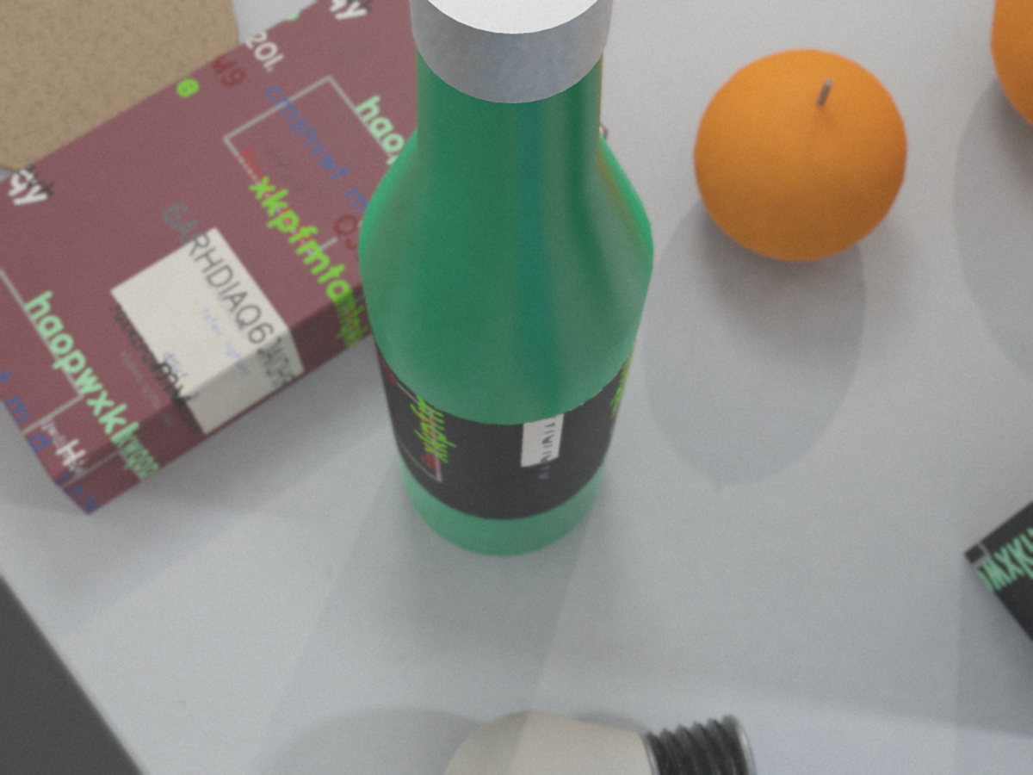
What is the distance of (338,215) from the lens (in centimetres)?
39.2

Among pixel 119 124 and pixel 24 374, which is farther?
pixel 119 124

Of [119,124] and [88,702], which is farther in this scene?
[88,702]

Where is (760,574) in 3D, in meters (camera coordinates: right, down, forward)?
(0.071, 0.054, 0.393)

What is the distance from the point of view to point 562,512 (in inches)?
14.46

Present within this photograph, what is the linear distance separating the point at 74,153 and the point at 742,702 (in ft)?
0.817

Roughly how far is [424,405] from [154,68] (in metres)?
0.214

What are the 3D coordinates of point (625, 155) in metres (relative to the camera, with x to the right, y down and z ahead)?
(0.035, -0.075, 0.442)

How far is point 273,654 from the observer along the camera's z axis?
38.2 cm

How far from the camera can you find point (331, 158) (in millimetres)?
399

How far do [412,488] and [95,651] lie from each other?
101 mm

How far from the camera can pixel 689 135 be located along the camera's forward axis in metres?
0.445

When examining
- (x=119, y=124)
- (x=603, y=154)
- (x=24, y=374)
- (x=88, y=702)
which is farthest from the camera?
(x=88, y=702)

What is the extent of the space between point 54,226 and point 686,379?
7.52 inches

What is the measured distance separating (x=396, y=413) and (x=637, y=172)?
156 millimetres

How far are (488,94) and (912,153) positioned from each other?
0.926 feet

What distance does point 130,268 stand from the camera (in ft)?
1.264

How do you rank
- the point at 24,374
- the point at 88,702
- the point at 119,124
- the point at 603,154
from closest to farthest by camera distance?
the point at 603,154 < the point at 24,374 < the point at 119,124 < the point at 88,702

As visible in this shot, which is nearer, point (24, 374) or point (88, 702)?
point (24, 374)

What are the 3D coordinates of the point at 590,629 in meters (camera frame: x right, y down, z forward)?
(0.021, 0.069, 0.386)

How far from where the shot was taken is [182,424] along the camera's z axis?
38.5 centimetres

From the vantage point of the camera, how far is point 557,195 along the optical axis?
228 mm

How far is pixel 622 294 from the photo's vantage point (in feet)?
0.860
